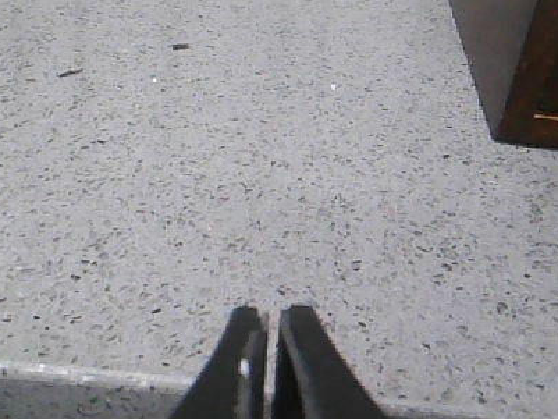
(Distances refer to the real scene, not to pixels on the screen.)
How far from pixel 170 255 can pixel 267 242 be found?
0.099ft

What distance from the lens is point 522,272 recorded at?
0.698 feet

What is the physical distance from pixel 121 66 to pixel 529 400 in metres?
0.208

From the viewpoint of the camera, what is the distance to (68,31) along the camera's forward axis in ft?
1.043

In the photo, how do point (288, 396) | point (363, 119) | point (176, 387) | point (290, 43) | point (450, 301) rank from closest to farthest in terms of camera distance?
point (288, 396), point (176, 387), point (450, 301), point (363, 119), point (290, 43)

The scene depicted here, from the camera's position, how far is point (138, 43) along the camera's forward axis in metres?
0.313

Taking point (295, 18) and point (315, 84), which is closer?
point (315, 84)

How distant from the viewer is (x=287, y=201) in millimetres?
230

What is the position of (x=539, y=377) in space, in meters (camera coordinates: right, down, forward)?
(0.067, 0.043, 0.182)

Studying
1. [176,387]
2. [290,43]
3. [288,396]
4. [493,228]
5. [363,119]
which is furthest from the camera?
[290,43]

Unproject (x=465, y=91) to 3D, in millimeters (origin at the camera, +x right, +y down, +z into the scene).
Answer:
(83, -52, 302)

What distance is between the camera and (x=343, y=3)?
374 millimetres

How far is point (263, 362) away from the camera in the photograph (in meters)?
0.093

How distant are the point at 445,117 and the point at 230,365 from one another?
0.212 meters

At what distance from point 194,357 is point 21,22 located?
21.4cm

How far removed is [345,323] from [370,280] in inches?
0.75

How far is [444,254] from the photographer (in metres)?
0.216

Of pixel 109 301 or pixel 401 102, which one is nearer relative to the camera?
pixel 109 301

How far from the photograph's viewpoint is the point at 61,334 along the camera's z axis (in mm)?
181

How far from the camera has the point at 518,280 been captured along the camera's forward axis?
0.687 feet

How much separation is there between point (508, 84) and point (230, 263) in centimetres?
12.9

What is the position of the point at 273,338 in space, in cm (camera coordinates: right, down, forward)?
(-0.1, 1.8, 10.0)

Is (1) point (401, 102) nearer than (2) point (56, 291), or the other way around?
(2) point (56, 291)
